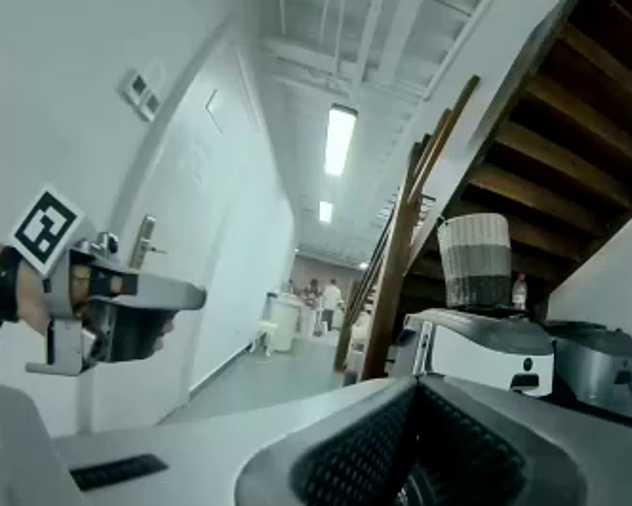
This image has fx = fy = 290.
### How far is the spot at pixel column 375, row 364 from where the picture was taken? Tell me briefly.
Approximately 6.2 feet.

### Find the depth of the woven basket. Tell me briefly.
3.6 feet from the camera.

### Let me know the depth of the dark machine at column 596, row 356. Tell me briefly.
Maybe 2.9 feet.

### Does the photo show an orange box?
No

